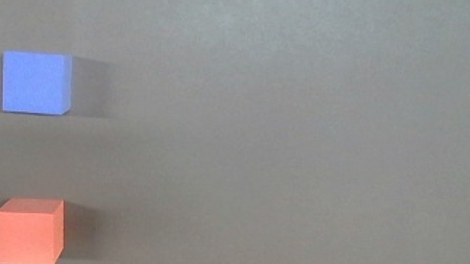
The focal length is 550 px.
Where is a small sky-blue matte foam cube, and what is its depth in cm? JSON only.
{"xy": [34, 78], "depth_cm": 54.5}
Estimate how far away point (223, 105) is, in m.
0.611
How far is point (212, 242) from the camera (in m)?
0.648
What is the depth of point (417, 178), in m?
0.631
